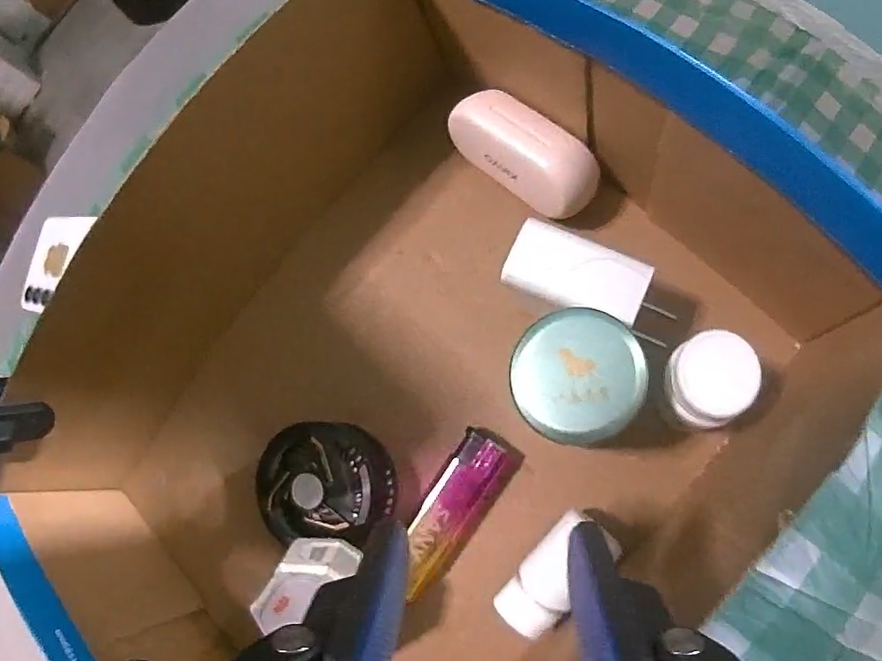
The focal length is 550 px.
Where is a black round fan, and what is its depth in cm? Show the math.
Position in the image: (323, 483)
Edges: (326, 422), (326, 538)
Size in the image = 538 - 422 = 116 px
Actual size ≈ 4.8 cm
Distance from the camera = focal length · actual size / size in the image = 550 · 4.8 / 116 = 22.8 cm
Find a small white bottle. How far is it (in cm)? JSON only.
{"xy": [544, 581], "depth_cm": 19.9}
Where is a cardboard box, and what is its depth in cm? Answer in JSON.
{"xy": [650, 49], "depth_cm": 12.6}
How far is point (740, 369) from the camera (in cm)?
16.2
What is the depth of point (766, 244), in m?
0.169
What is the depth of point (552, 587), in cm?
19.8
